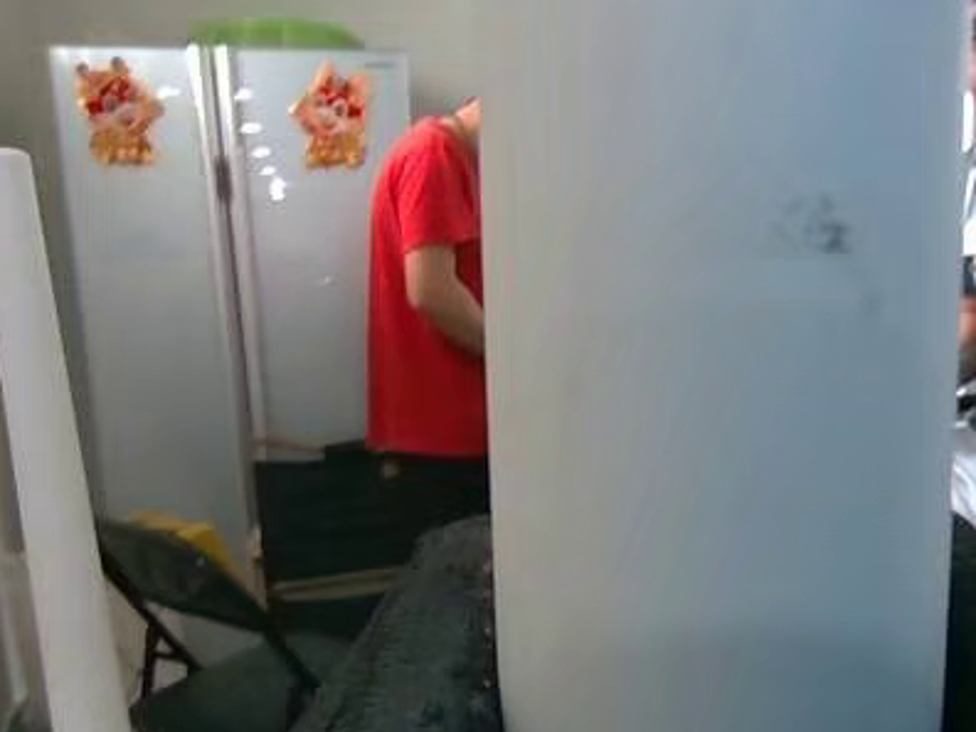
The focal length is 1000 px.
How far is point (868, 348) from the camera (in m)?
0.06
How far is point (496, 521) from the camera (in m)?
0.07
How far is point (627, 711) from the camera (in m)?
0.06
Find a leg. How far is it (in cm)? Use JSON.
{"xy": [725, 479], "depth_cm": 6.0}
